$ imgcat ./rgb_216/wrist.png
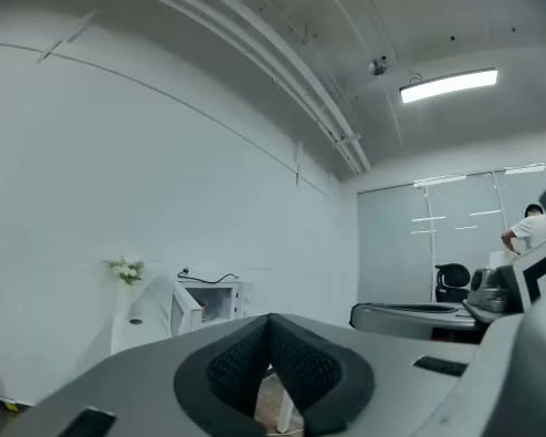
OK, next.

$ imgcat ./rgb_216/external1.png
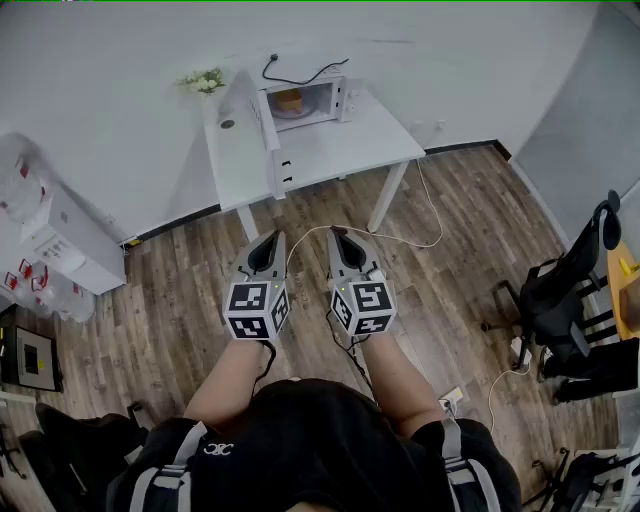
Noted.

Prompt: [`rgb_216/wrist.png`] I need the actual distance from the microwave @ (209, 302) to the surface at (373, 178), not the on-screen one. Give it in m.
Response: 3.08 m

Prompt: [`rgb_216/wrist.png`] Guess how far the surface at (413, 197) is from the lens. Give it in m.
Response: 2.19 m

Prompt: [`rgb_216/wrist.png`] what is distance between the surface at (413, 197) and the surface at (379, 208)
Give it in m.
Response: 0.59 m

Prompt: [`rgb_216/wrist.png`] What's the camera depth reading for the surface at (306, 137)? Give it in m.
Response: 2.39 m

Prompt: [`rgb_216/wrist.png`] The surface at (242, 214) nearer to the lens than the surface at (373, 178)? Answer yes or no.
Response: yes

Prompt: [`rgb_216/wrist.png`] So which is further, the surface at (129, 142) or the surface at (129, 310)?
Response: the surface at (129, 142)

